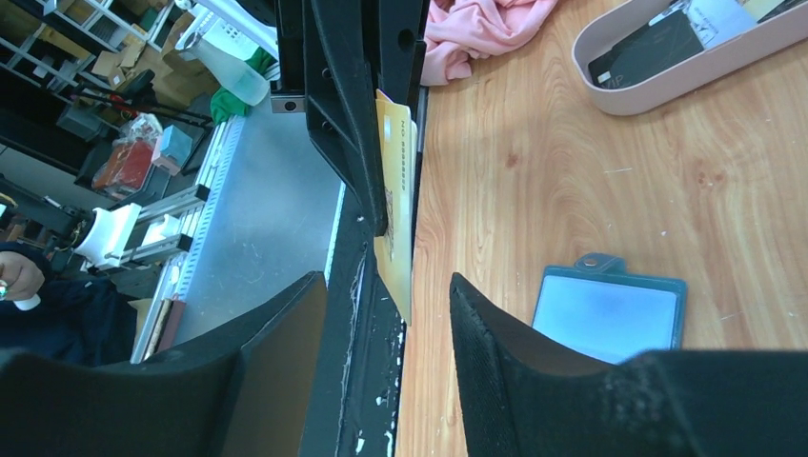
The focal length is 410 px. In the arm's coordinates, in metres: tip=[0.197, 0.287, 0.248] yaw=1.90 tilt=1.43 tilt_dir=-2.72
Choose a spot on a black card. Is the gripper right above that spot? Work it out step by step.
Black card: at (663, 43)
Going straight down, the gripper lands at: (553, 382)
Offset right in the image ≈ 0.155 m
Offset up in the image ≈ 0.268 m
Image right, in the arm's axes = (cos(yaw), sin(yaw)) = (cos(1.90), sin(1.90)) = (-0.323, 0.946)
Image up, in the arm's axes = (-sin(yaw), cos(yaw)) = (-0.946, -0.323)
Move = offset right · image right + offset up · image up = 0.155 · (-0.323, 0.946) + 0.268 · (-0.946, -0.323) = (-0.304, 0.060) m
Goal = tip + move = (0.197, 0.287) + (-0.304, 0.060) = (-0.107, 0.347) m
Distance to move = √((-0.304)² + 0.060²) = 0.310 m
Lined up (within 0.02 m)? 0.310 ≥ 0.02, so no
